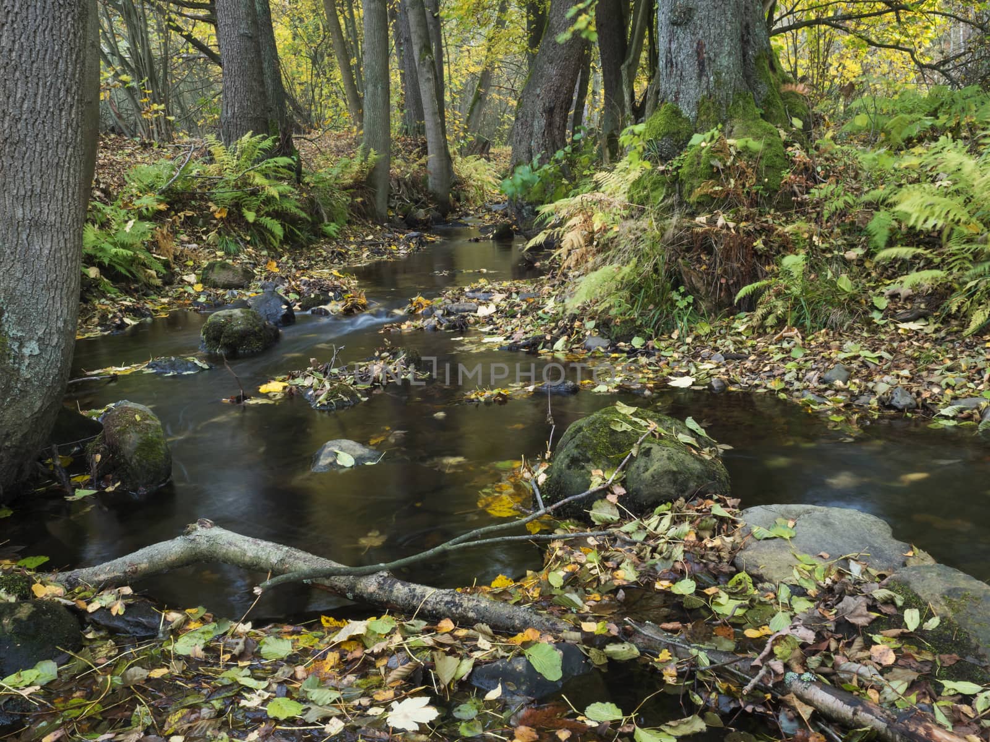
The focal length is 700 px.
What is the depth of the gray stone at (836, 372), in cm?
584.6
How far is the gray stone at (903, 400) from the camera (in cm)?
535.5
